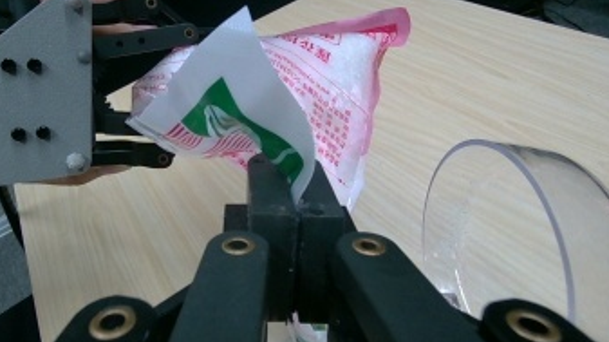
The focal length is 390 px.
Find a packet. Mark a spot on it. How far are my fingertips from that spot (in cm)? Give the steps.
Where the fingertips would meet: pixel (277, 181), depth ≈ 11.2 cm
Packet: pixel (333, 55), depth ≈ 16.3 cm
Ahead = object depth − fingertip depth = 16.3 − 11.2 = 5.1 cm
Right of the fingertips ≈ 2.7 cm
Down from the fingertips ≈ -5.0 cm
Distance = √(ahead² + right² + down²) = √(5.1² + 2.7² + (-5.0)²) = 7.6 cm
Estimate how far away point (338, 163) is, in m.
0.150
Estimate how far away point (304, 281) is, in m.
0.081
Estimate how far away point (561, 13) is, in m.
1.463
